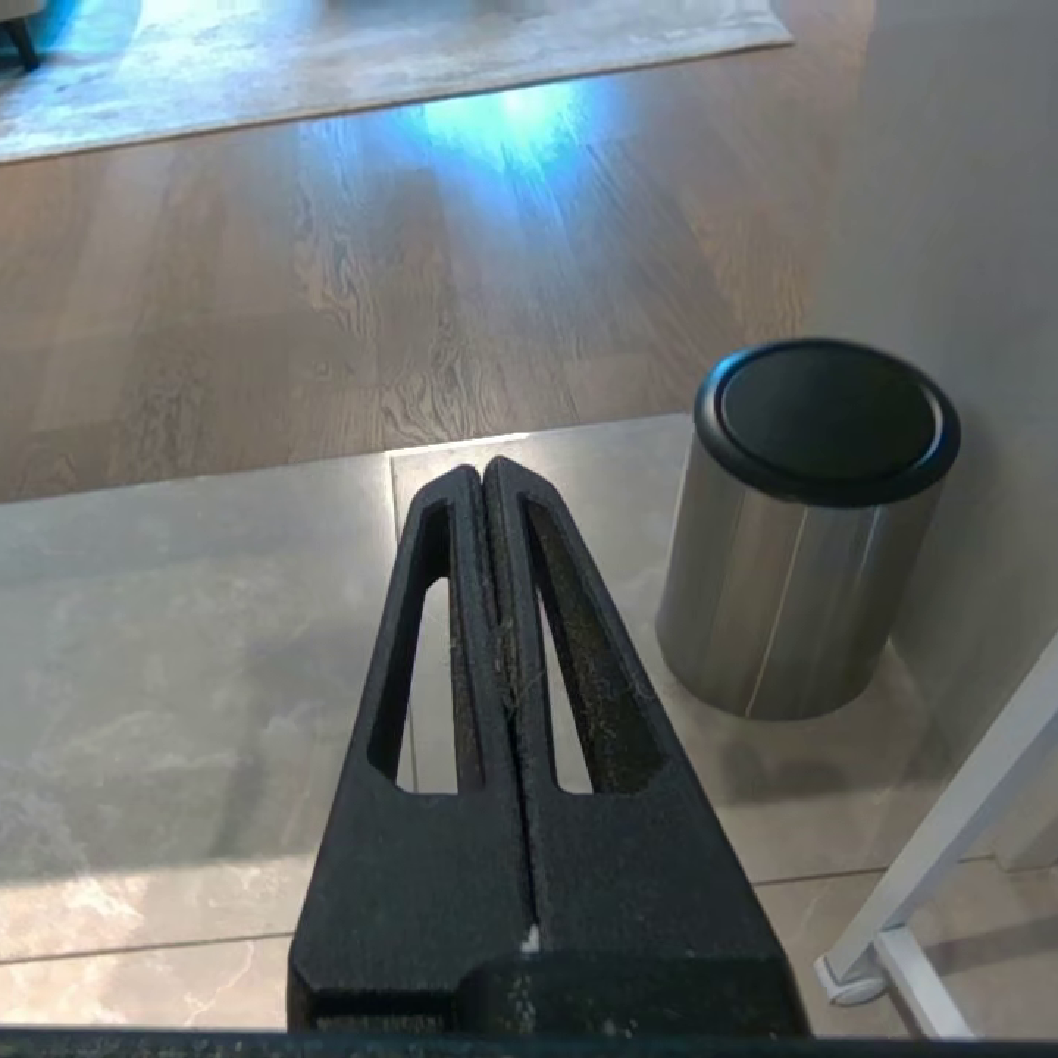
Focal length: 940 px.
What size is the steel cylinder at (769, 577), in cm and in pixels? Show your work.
True size ≈ 35.6 cm
Edge pixels: (720, 708), (857, 344)
Apparent size = √((857 - 720)² + (708 - 344)²) = 389 px
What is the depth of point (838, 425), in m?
0.741
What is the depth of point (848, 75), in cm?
174.1
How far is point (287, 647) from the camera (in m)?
1.023
